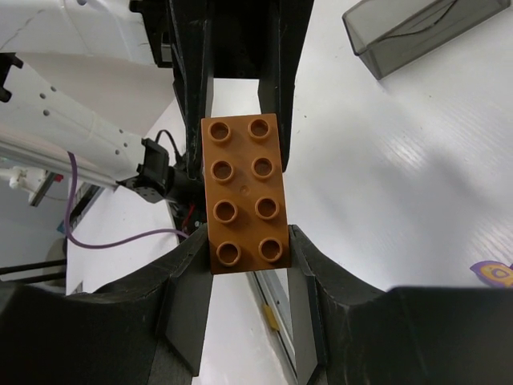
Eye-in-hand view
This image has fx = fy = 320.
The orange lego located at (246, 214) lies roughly 3 cm from the fingertips.
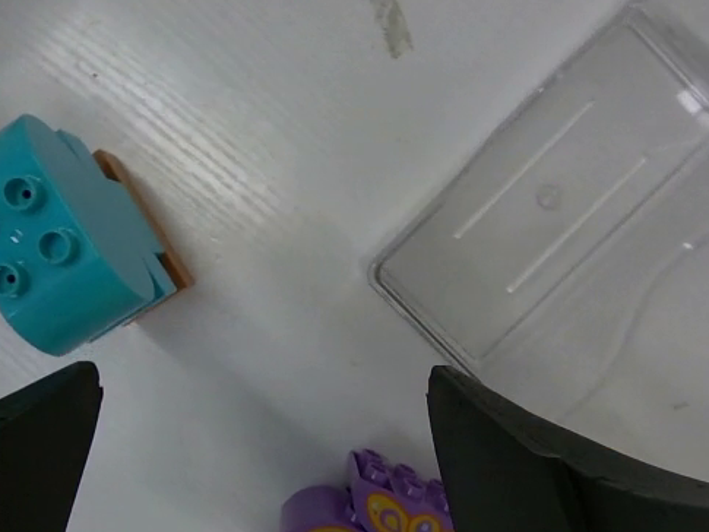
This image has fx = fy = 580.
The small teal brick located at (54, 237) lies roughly 6 cm from the fingertips.
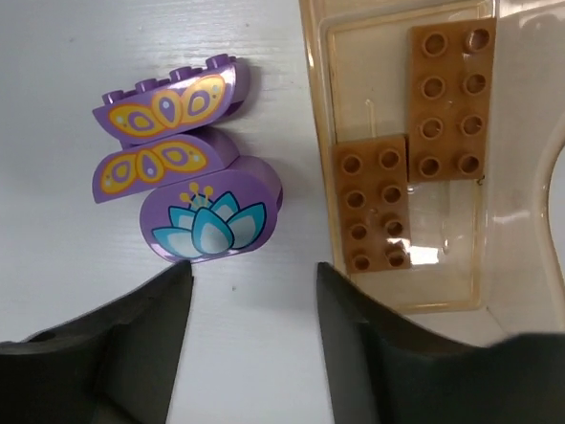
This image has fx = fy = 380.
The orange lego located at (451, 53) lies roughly 11 cm from the fingertips.
